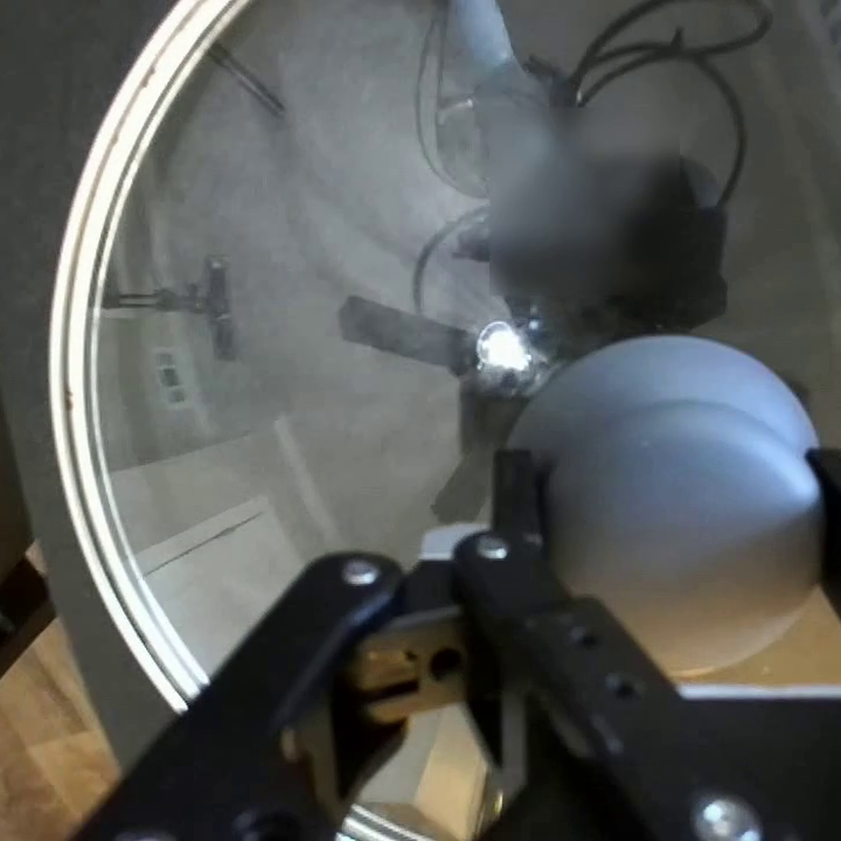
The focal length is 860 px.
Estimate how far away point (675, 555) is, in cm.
14.3
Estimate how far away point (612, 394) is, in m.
0.153
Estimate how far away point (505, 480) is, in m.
0.150
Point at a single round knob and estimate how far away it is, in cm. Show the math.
Location: (682, 532)
Edges: (626, 341), (745, 659)
Size in pixels = √((745 − 626)² + (659 − 341)²) = 340 px
Real size ≈ 6.0 cm
Distance from the camera = focal length × real size / size in pixels = 860 × 6.0 / 340 = 15.2 cm
